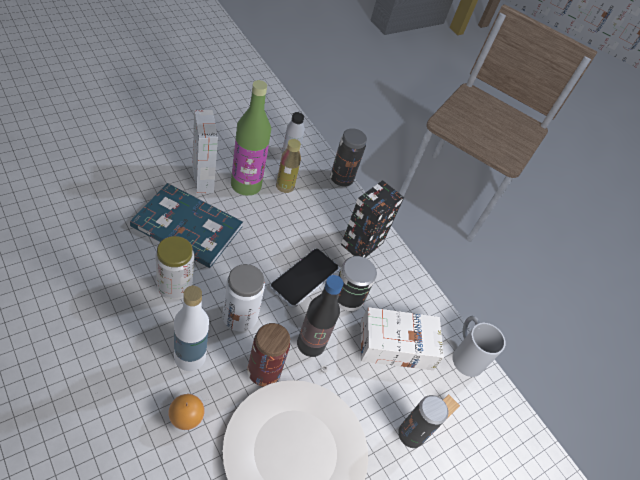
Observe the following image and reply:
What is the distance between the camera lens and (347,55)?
3437mm

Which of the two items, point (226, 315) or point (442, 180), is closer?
point (226, 315)

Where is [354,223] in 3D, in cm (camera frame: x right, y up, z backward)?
(7.6, 3.7, -130.2)

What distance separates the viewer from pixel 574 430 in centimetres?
223.3

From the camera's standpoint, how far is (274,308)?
4.071 ft

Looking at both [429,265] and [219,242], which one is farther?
[429,265]

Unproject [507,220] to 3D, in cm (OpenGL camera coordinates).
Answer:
(91.2, 9.5, -285.6)

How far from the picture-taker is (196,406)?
3.372ft

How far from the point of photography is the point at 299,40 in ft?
11.274

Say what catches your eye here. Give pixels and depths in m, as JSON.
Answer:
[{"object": "bottle", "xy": [191, 331], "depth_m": 1.008}, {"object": "box", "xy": [401, 339], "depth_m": 1.182}]

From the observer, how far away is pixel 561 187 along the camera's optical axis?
3.085 metres

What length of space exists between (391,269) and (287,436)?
46.8cm

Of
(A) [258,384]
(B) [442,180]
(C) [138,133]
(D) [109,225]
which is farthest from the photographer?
(B) [442,180]

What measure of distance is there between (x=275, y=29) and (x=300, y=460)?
2.914 metres

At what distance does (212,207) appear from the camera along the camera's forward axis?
1.351m

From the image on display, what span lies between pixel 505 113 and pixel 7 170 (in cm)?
203.1

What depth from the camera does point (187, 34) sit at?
175.7 cm

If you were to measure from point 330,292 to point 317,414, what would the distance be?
254 millimetres
